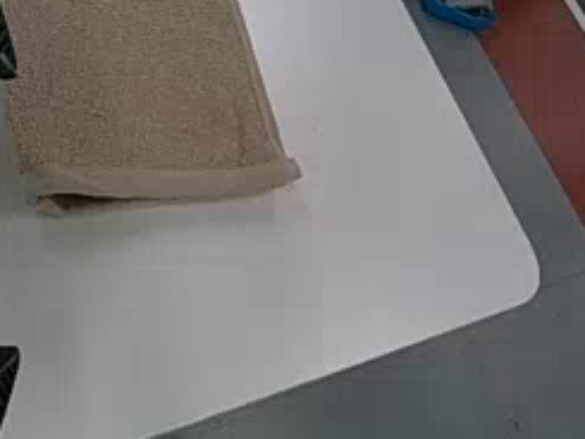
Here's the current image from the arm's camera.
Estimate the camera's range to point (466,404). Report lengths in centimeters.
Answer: 140.2 centimeters
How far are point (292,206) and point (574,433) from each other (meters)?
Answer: 1.554 meters
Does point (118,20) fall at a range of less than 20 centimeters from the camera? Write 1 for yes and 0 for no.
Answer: 0
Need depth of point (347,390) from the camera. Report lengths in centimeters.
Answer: 124.3 centimeters
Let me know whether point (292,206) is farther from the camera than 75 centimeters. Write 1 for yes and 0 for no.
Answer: 0
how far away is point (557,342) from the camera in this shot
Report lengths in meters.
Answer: 1.670 meters
